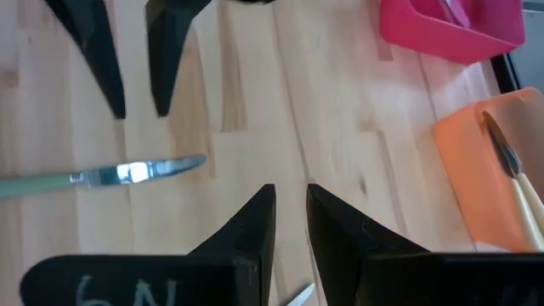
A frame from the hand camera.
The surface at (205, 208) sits 28.7 cm from the camera.
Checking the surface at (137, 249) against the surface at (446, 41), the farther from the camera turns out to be the surface at (446, 41).
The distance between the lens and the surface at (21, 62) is 27.0 cm.
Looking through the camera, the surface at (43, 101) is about 26.8 cm away.
